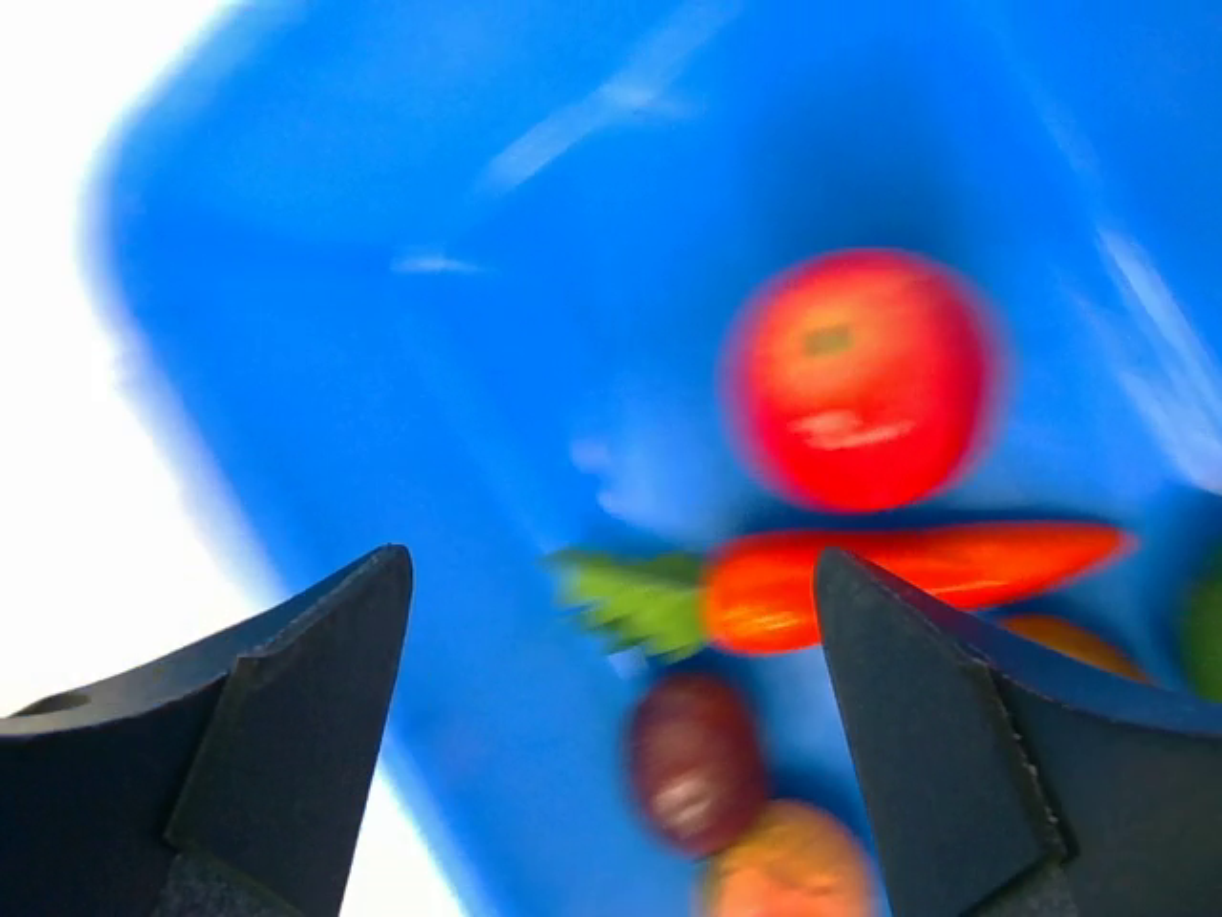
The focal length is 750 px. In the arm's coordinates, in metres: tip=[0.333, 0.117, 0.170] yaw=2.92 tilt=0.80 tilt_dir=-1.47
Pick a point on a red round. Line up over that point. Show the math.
Red round: at (860, 379)
Spot straight below the gripper: (734, 468)
Offset right in the picture: about 0.046 m
Offset up in the picture: about 0.035 m
Picture right, in the arm's axes = (cos(yaw), sin(yaw)) = (cos(2.92), sin(2.92)) = (-0.976, 0.220)
Picture up, in the arm's axes = (-sin(yaw), cos(yaw)) = (-0.220, -0.976)
Move = offset right * picture right + offset up * picture up = 0.046 * (-0.976, 0.220) + 0.035 * (-0.220, -0.976) = (-0.053, -0.024) m
Goal = tip + move = (0.333, 0.117) + (-0.053, -0.024) = (0.280, 0.093) m
Distance to move = sqrt((-0.053)^2 + (-0.024)^2) = 0.058 m
Already lined up (within 0.02 m)? 0.058 >= 0.02, so no
